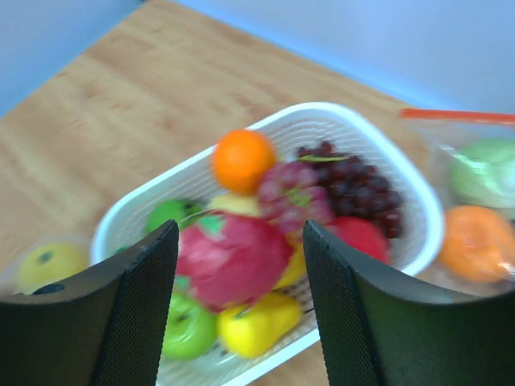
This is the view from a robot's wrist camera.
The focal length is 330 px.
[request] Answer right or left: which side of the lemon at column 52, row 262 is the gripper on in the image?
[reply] Right
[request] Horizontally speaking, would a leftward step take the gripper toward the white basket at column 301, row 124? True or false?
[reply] False
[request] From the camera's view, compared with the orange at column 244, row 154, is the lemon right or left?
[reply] Left
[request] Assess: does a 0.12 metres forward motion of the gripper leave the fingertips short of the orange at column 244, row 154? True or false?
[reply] True
